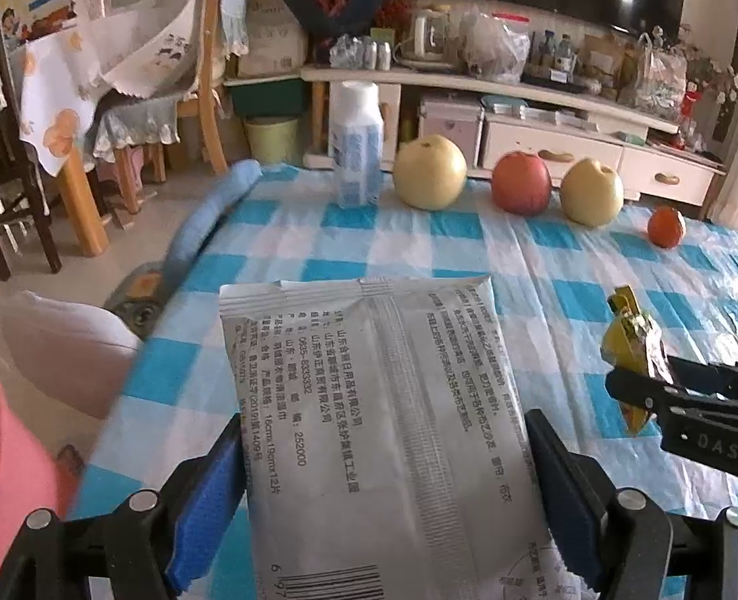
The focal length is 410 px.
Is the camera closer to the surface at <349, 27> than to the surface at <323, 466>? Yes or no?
No.

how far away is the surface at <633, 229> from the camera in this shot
About 17.0 inches.

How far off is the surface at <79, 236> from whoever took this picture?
About 43.9 inches.

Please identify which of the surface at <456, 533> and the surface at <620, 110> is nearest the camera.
The surface at <456, 533>.

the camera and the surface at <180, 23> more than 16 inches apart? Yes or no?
Yes.

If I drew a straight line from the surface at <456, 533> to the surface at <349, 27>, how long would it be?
About 58.4 inches.

